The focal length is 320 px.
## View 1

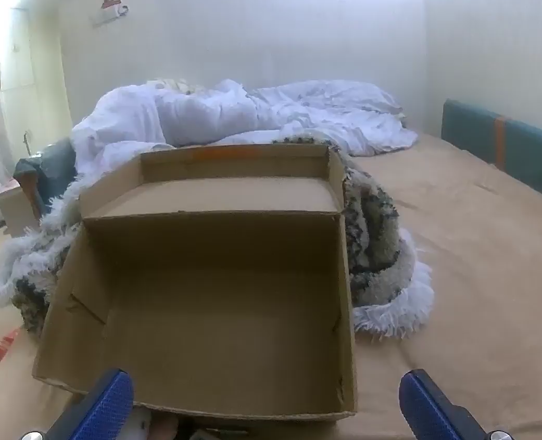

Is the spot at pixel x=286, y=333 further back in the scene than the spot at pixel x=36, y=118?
No
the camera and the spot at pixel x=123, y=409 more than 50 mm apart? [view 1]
Yes
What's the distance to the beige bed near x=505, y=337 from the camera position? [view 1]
318 mm
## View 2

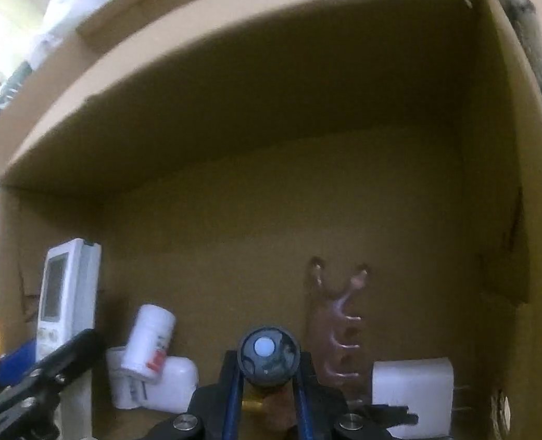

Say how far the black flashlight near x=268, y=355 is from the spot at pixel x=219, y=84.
108 mm
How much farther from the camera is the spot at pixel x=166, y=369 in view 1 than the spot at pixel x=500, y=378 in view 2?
208 mm
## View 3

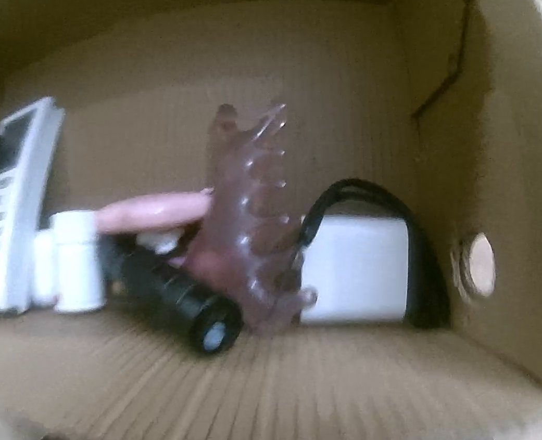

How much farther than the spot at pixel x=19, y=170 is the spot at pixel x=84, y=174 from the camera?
26 mm
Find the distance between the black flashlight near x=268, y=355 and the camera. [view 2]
99 mm
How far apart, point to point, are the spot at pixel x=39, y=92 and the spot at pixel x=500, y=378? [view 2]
363 mm
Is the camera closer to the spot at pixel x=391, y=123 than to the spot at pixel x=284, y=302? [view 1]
No
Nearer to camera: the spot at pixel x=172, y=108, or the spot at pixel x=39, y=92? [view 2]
The spot at pixel x=172, y=108
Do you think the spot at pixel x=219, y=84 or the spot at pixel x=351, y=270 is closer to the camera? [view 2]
The spot at pixel x=219, y=84
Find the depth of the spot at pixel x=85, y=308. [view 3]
126 mm
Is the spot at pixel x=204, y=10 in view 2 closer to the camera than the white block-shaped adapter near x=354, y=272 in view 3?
No
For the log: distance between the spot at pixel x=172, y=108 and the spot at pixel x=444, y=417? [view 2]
199 mm
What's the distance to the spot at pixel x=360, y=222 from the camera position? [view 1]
425 mm
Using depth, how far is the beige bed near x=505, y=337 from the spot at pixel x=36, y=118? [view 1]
3933 mm
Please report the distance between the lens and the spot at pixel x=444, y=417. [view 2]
118 mm
